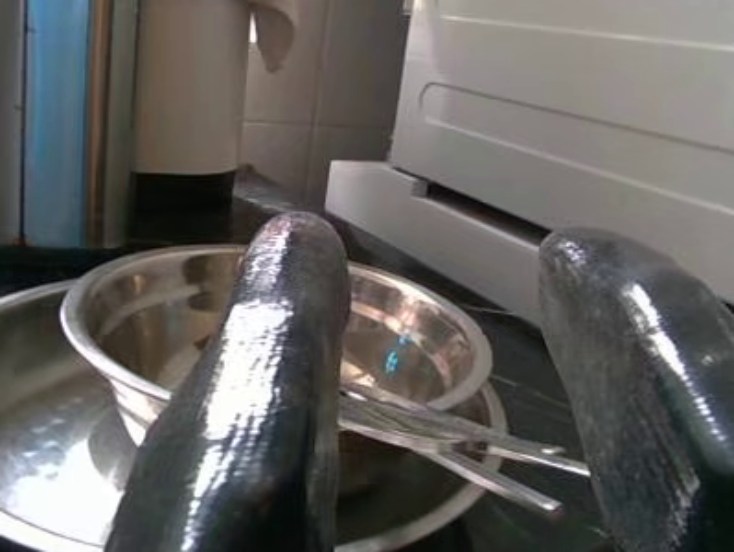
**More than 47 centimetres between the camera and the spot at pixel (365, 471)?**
no

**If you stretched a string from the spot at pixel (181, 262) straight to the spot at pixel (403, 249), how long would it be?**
approximately 34.3 centimetres

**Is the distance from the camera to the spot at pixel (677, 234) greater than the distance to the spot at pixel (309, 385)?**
yes

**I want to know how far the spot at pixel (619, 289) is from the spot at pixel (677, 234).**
approximately 36.9 centimetres

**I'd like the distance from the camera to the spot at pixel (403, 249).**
approximately 63.0 centimetres

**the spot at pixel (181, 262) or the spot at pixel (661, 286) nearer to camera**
the spot at pixel (661, 286)

